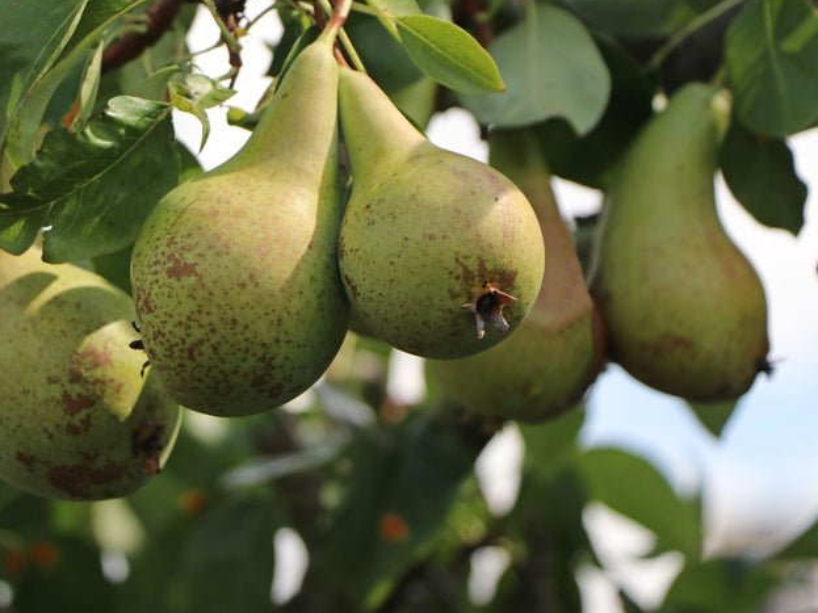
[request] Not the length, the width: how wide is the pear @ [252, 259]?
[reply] 2.2 inches
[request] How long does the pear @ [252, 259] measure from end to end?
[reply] 4.3 inches
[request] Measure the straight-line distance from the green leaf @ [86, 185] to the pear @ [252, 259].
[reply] 2.7 inches
